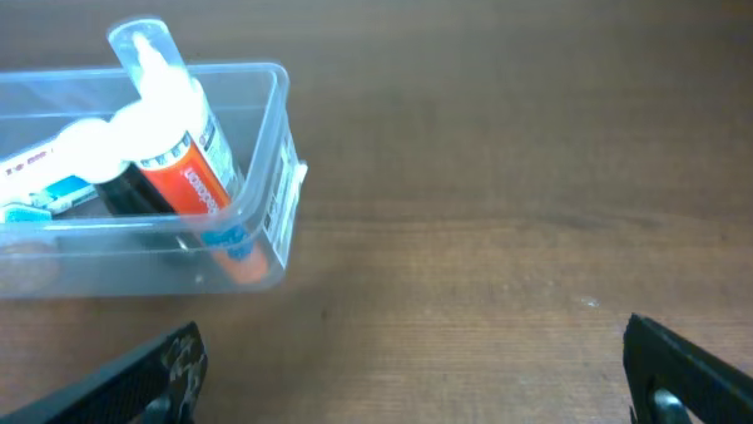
The lateral shift required before the jaws line up with the container at (109, 265) is 6.8 in left.
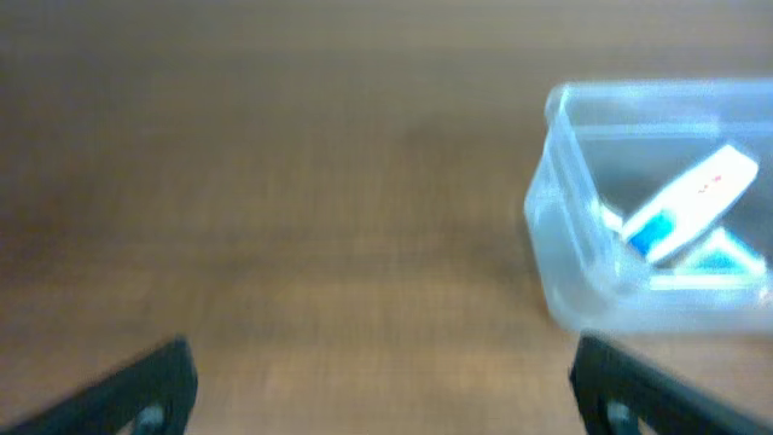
The lateral shift required before the jaws line up with the container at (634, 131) is 6.6 in right.
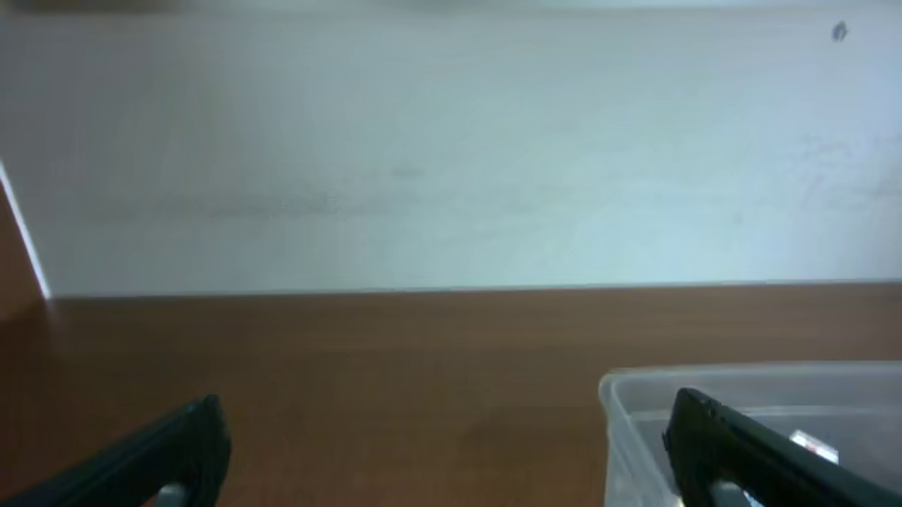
The lateral shift required before the jaws line up with the container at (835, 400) is 10.2 in right.
